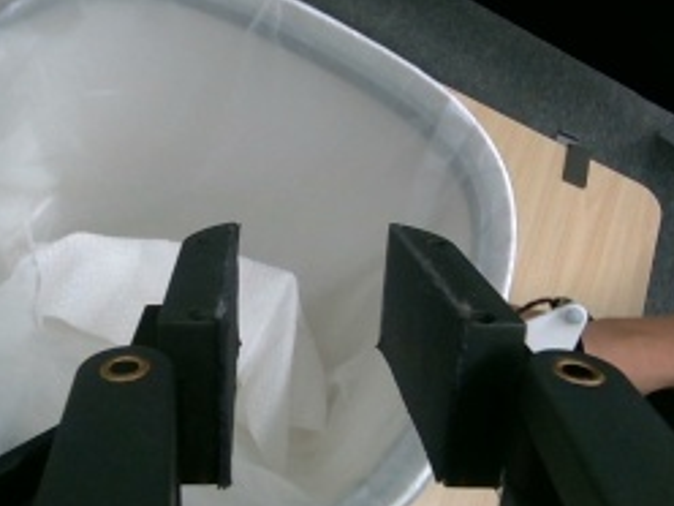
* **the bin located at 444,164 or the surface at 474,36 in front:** bin located at 444,164
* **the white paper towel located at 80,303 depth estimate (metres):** 0.245
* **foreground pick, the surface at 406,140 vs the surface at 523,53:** surface at 406,140
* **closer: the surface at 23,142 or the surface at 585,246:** surface at 23,142
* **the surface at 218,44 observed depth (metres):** 0.237
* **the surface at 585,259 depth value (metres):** 0.518
